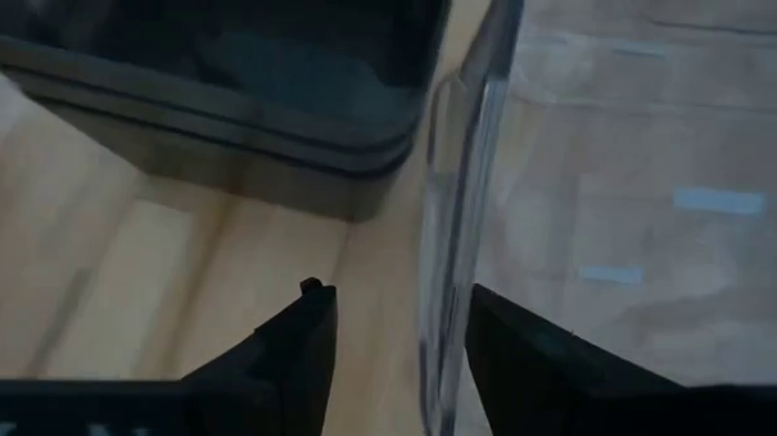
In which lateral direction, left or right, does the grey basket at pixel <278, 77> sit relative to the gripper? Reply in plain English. Left.
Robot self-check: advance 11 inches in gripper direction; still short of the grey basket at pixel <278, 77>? no
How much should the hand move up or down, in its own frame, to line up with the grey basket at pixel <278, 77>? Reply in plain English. Around 2.4 inches up, I think.
